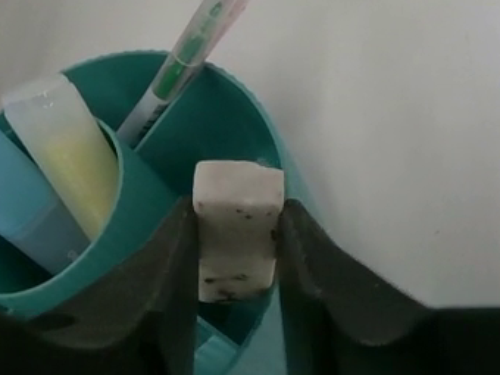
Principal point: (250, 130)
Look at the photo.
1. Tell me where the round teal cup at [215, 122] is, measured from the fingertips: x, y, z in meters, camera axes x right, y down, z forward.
-0.010, -0.025, 0.068
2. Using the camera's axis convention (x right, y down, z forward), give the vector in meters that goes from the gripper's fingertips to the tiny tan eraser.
0.000, -0.007, -0.011
